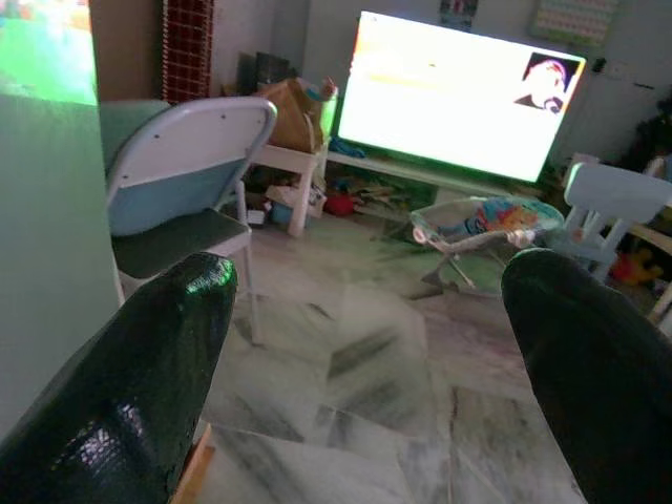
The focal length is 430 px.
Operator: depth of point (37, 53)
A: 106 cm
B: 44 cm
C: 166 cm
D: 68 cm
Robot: B
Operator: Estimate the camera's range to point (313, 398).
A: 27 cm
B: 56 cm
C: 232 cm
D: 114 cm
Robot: D
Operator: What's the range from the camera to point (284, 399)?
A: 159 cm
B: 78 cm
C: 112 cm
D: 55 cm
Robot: C
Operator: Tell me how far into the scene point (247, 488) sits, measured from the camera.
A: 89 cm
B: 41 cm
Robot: A
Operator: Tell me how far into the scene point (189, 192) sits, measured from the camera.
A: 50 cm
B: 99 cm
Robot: B
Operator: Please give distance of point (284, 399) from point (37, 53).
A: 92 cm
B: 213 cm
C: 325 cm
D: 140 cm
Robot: A
